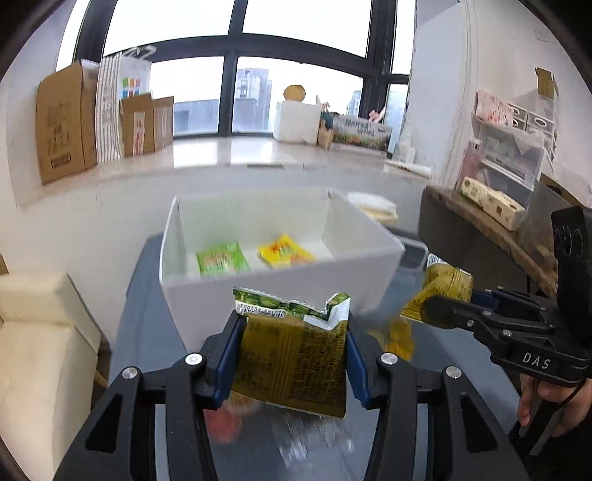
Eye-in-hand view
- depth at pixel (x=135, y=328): 25.1cm
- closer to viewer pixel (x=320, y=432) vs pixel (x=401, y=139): Pixel (x=320, y=432)
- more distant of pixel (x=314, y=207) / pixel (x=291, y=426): Pixel (x=314, y=207)
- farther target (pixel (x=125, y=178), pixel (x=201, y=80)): Pixel (x=201, y=80)
